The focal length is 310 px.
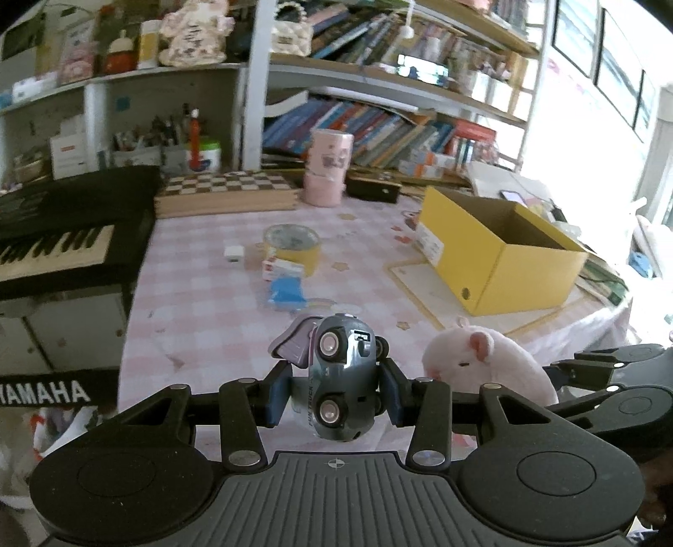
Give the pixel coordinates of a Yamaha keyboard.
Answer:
[63,240]

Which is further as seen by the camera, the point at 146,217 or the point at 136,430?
the point at 146,217

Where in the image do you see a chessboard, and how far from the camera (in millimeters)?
(226,189), 557 millimeters

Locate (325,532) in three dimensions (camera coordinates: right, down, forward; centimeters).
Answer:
(-0.2, 4.0, 4.1)

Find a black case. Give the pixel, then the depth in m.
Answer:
(372, 191), 0.726 m

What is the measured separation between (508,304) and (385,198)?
16.75 inches

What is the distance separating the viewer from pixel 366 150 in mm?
846

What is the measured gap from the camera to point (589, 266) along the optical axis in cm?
59.6

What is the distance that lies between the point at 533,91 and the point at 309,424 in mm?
1246

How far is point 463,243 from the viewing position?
0.427 metres

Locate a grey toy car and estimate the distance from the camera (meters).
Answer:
(340, 375), 0.125 meters

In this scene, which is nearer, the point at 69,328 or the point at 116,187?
the point at 116,187

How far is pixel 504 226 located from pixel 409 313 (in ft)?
1.211

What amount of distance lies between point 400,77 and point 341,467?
868 millimetres

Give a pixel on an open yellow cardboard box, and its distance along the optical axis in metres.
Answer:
[501,248], 0.353 metres

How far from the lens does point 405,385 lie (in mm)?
104

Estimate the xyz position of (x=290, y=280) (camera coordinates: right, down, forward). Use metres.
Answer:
(-0.059, -0.012, 0.387)

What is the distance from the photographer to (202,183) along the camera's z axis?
0.570 meters

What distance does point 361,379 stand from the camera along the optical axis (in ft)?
0.418

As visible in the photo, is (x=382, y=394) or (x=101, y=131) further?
(x=101, y=131)

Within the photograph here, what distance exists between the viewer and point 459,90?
0.746 meters

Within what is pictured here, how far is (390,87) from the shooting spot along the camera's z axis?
76.3 cm

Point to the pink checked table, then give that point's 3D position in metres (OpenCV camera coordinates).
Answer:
[201, 303], at (-0.166, 0.015, 0.357)
